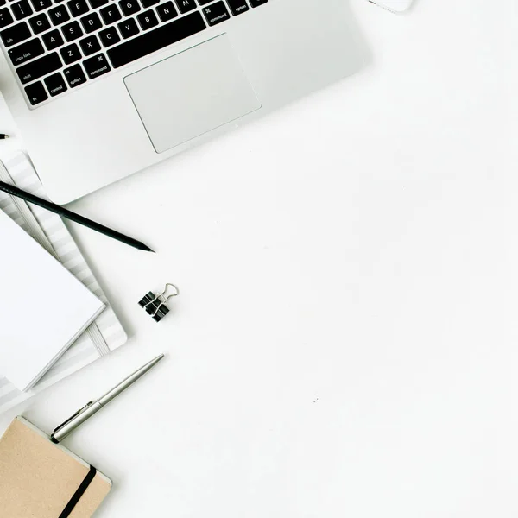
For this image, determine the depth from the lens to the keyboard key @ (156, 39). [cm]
The keyboard key @ (156, 39) sits about 69.8 centimetres away.

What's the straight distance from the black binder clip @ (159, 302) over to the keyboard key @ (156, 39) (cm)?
About 24.1 centimetres, straight-line.

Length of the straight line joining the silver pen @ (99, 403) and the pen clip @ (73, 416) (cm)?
It comes to 2.7 centimetres.

